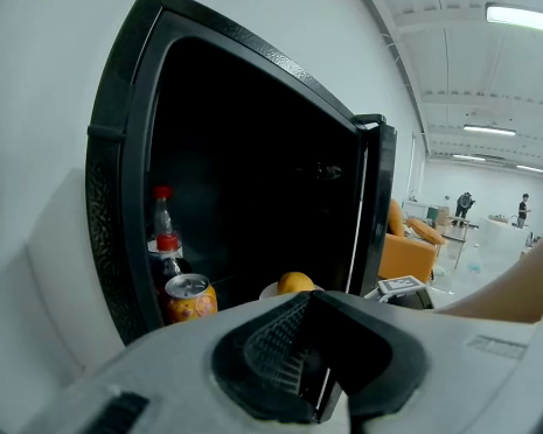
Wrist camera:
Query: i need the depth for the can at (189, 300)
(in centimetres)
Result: Roughly 18.3 centimetres.
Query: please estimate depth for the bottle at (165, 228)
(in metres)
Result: Roughly 0.267 metres.
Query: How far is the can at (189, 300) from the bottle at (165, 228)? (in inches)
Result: Roughly 5.3 inches.
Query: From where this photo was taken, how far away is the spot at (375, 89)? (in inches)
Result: Roughly 45.7 inches.
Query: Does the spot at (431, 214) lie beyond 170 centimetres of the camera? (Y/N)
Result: Y.
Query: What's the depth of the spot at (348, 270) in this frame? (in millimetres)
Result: Roughly 333 millimetres.
